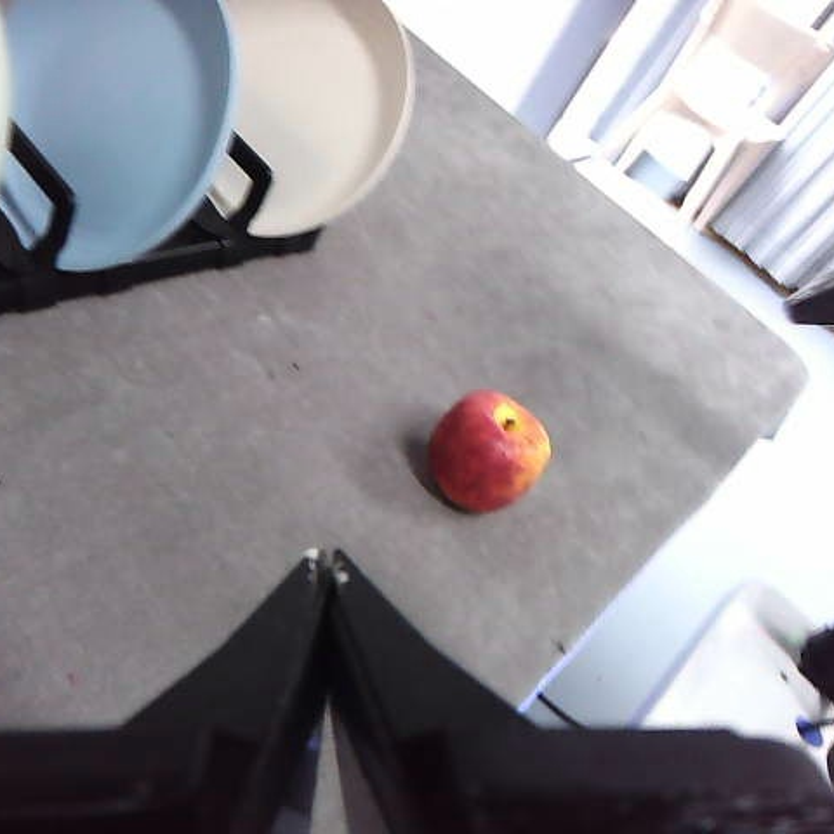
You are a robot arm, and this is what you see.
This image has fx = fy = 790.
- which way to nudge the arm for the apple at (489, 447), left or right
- Right
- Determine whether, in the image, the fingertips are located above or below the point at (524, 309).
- Below
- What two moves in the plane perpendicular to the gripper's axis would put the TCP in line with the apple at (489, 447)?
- 9.7 centimeters to the right / 10.9 centimeters down
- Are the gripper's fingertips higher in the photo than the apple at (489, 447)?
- No
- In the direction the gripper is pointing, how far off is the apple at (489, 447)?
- 31.9 centimeters
